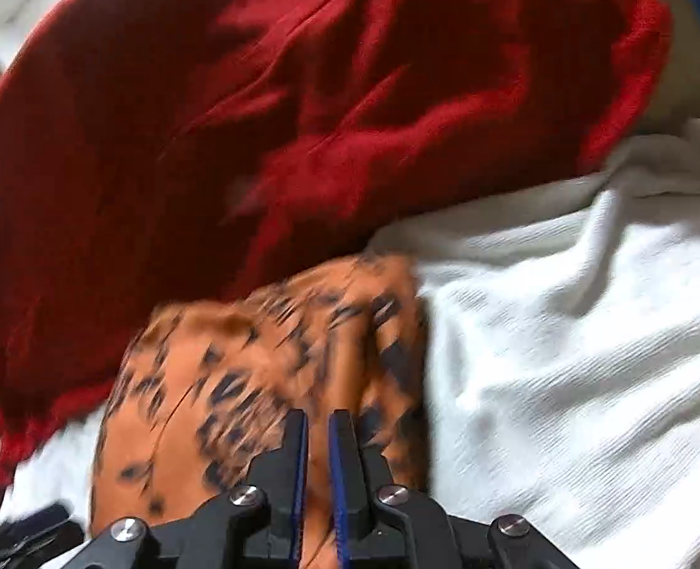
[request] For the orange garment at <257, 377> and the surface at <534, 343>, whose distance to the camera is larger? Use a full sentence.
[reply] Of the orange garment at <257, 377> and the surface at <534, 343>, the one with the larger depth is the orange garment at <257, 377>.
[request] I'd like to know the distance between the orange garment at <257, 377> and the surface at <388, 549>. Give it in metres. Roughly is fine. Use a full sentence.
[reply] The real-world distance between the orange garment at <257, 377> and the surface at <388, 549> is approximately 0.18 meters.
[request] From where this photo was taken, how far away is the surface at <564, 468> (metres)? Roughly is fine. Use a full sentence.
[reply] Along the camera's viewing axis, the surface at <564, 468> is 0.14 meters out.
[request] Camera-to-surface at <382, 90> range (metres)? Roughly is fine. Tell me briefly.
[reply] The scene depth at the surface at <382, 90> is 0.25 meters.
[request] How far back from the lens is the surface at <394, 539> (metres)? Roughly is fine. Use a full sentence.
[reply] The distance from the camera to the surface at <394, 539> is 0.07 meters.
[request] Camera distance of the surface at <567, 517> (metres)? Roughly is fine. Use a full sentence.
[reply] By my estimate, the surface at <567, 517> is 0.13 meters from the camera.
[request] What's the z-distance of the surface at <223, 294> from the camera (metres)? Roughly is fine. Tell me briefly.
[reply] The depth of the surface at <223, 294> is 0.32 meters.
